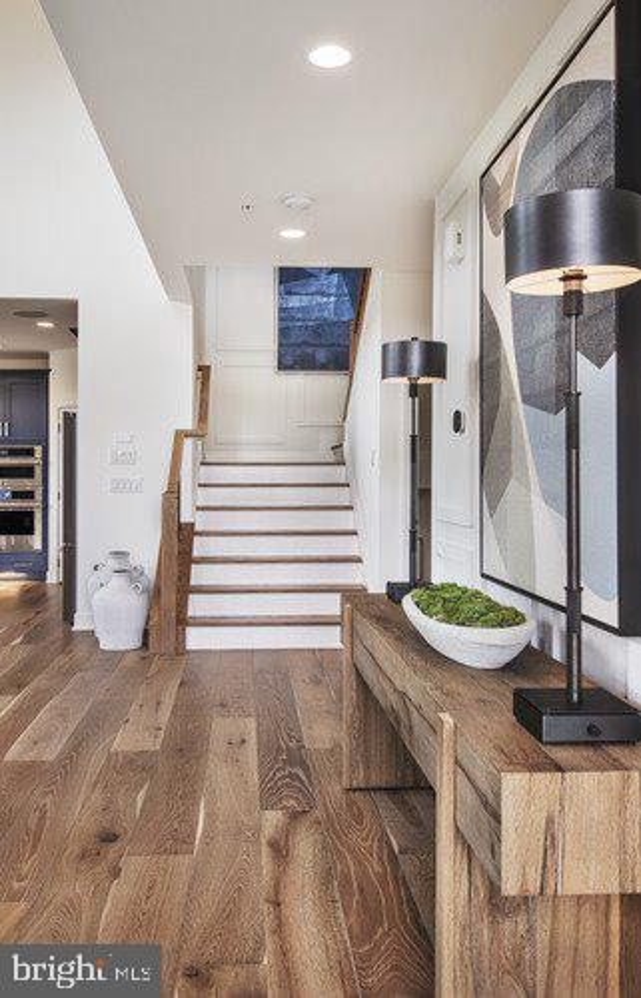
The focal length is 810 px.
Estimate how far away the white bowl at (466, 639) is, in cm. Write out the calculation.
Edges: (401, 606), (532, 634)
True span ≈ 33.2 cm
Span in the image = sqrt((532 - 401)^2 + (634 - 606)^2) = 134 px
Distance = focal length * true span / span in the image = 810 * 33.2 / 134 = 200.7 cm
